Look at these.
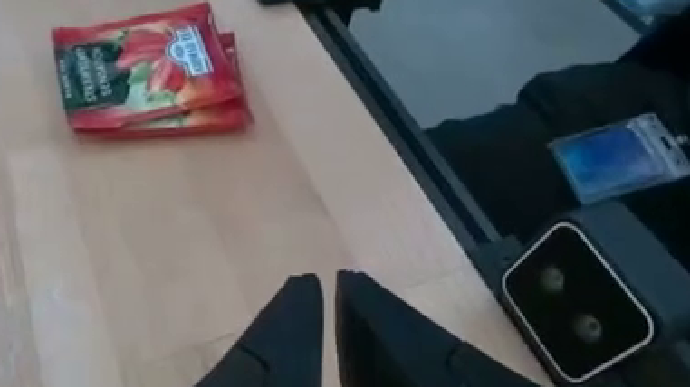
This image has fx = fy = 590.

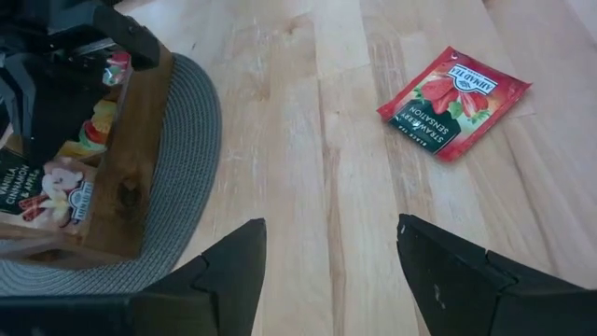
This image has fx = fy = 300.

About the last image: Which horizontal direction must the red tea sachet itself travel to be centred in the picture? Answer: left
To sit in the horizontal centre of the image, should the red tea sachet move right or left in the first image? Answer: right
